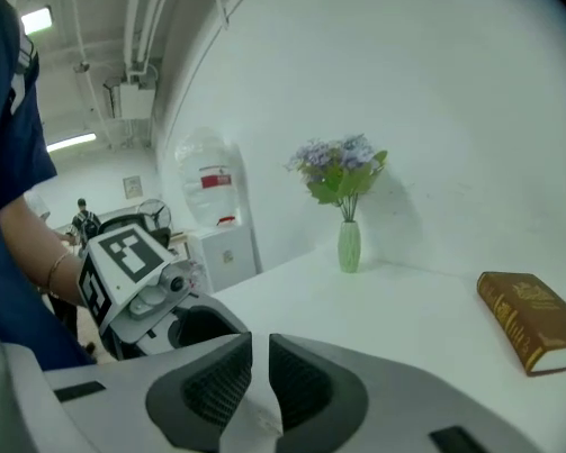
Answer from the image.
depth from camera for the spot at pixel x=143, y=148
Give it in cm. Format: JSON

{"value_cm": 314.4}

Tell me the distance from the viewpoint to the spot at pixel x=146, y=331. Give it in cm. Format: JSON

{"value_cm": 10.2}

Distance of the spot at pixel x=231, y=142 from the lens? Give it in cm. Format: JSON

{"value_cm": 93.6}

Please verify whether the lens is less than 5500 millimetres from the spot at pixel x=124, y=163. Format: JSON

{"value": true}

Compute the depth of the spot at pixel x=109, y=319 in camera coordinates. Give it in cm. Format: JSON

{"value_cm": 8.2}

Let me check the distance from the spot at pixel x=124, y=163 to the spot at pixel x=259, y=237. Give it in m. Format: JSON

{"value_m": 4.302}

